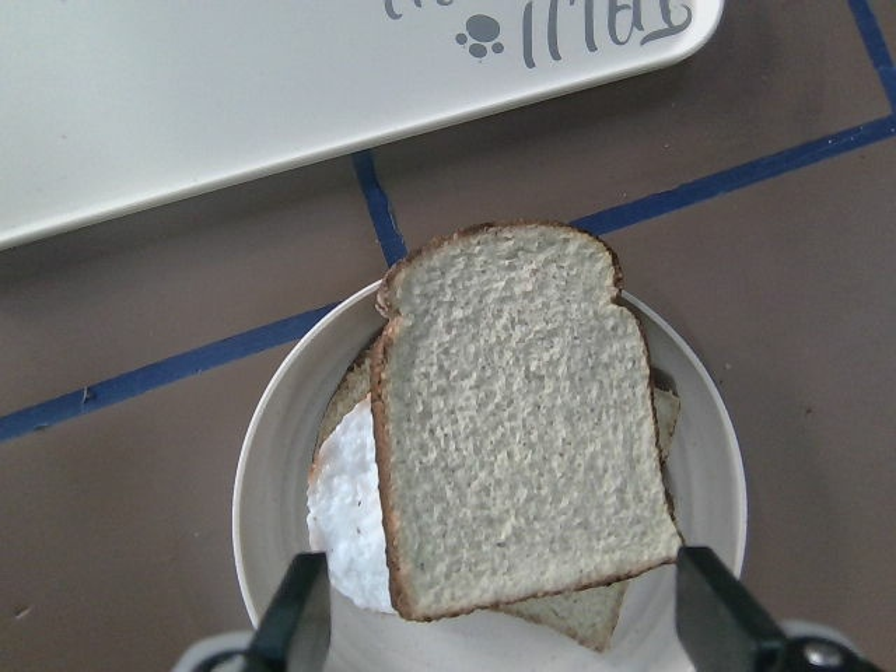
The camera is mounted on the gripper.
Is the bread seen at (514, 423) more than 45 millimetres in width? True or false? true
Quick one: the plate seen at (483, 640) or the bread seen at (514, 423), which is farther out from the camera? the plate
